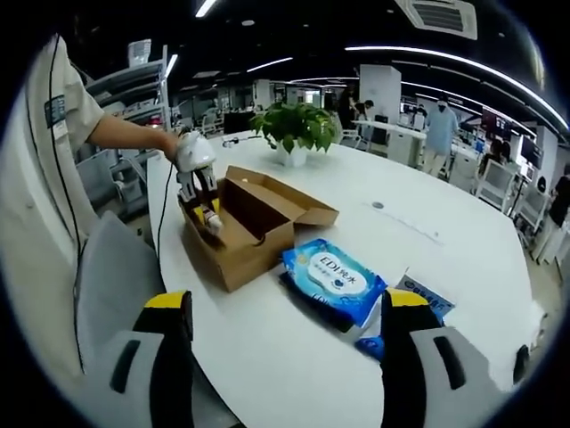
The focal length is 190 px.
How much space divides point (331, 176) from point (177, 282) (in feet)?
2.107

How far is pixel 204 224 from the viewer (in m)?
0.396

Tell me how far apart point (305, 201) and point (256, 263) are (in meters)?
0.251

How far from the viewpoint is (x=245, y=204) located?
46.0 cm

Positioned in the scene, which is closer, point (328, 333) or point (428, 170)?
point (328, 333)

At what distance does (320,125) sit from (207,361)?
0.798 meters

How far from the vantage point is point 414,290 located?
236 millimetres

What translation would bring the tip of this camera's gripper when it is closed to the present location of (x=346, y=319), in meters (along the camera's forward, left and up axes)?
(0.096, -0.075, -0.098)

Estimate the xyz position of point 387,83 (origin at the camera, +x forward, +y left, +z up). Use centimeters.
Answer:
(379.0, -286.3, 358.2)

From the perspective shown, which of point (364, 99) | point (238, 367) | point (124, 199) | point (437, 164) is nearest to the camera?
point (238, 367)

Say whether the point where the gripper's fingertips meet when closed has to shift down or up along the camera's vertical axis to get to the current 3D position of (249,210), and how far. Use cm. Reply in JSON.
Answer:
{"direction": "up", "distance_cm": 5.5}

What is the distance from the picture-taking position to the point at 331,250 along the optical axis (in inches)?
13.64

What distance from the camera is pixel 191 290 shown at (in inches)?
11.97

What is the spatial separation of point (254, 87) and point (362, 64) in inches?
141.89

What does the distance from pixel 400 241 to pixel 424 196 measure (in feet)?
1.139

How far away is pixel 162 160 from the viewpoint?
1165mm

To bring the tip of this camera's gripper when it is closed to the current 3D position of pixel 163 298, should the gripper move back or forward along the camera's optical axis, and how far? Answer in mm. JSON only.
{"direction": "back", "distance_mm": 44}

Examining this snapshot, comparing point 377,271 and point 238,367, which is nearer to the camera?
point 238,367

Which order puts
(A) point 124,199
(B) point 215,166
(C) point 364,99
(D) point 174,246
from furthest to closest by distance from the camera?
(C) point 364,99 → (A) point 124,199 → (B) point 215,166 → (D) point 174,246

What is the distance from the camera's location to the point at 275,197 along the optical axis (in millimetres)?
539

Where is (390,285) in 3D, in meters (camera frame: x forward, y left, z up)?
(0.301, -0.202, -0.144)

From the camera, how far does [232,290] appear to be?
0.305m

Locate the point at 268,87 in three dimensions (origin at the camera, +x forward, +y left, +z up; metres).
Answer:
(5.462, 0.600, 4.243)

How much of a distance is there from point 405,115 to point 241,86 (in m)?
5.403

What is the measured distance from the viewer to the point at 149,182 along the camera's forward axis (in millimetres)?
796

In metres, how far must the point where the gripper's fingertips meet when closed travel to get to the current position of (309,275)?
0.171

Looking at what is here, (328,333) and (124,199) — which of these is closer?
(328,333)
